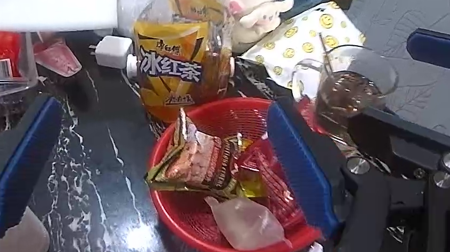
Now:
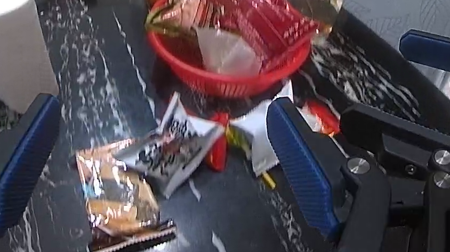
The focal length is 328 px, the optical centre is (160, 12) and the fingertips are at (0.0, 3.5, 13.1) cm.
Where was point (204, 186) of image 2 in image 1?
out of view
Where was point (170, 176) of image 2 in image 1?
out of view
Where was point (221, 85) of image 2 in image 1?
out of view
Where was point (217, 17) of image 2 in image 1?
[235, 159]
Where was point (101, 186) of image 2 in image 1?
out of view
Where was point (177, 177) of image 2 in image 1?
out of view
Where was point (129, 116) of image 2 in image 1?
out of view
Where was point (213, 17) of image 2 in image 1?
[229, 162]
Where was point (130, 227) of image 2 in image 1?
out of view
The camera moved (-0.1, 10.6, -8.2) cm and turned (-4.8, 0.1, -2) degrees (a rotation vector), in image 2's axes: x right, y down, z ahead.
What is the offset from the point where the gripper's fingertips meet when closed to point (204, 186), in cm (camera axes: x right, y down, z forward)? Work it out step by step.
Same point in image 1: out of view, so can't triangulate
Depth: about 25.2 cm
Right of the camera: about 3.8 cm
Down from the camera: about 15.0 cm
From the fingertips = (right, down, depth) - fingertips = (3.8, 15.0, 25.2) - (0.0, 3.5, 13.1) = (3.8, 11.5, 12.1) cm
Between the fingers? no
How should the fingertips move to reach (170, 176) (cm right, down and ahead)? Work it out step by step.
Same point in image 1: out of view, so can't triangulate
Depth: about 24.7 cm
Right of the camera: about 0.8 cm
Down from the camera: about 13.6 cm
From the fingertips = (right, down, depth) - fingertips = (0.8, 13.6, 24.7) - (0.0, 3.5, 13.1) = (0.8, 10.1, 11.6) cm
Between the fingers? no
